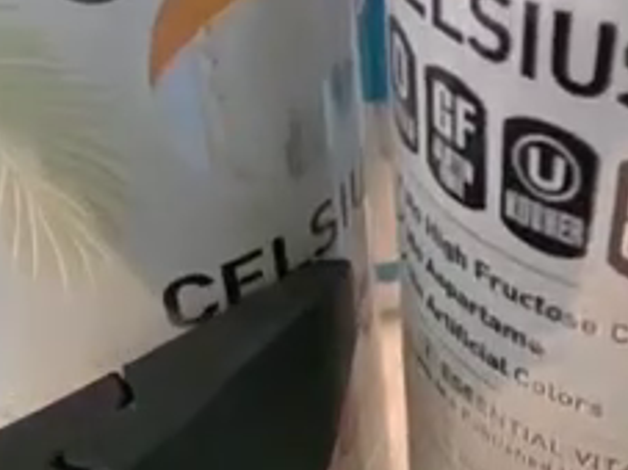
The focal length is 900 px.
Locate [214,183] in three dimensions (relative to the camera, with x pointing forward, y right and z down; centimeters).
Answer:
(9.1, -0.9, -0.5)

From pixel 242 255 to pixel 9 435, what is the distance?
1.19 inches

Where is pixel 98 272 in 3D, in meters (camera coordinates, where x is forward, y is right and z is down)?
(0.095, -0.020, 0.003)

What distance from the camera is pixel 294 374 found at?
3.64 inches

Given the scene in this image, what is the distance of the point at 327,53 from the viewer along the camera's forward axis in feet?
0.305

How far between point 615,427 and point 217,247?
4.4cm

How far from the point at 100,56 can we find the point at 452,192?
0.109 feet

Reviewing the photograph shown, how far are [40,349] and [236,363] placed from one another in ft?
0.089

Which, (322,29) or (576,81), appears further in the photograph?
(322,29)

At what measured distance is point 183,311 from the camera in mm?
99

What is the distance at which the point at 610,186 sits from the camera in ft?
0.194

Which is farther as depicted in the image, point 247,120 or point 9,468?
point 247,120

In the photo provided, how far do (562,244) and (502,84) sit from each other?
0.013m

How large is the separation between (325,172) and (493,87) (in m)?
0.040

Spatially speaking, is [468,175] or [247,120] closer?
[468,175]

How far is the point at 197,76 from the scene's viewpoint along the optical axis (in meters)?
0.086

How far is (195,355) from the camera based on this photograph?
0.084m

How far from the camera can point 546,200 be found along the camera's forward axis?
63 millimetres

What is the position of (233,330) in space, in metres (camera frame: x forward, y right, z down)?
(0.089, -0.007, 0.009)

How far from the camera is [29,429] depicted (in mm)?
74

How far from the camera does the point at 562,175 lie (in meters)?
0.061
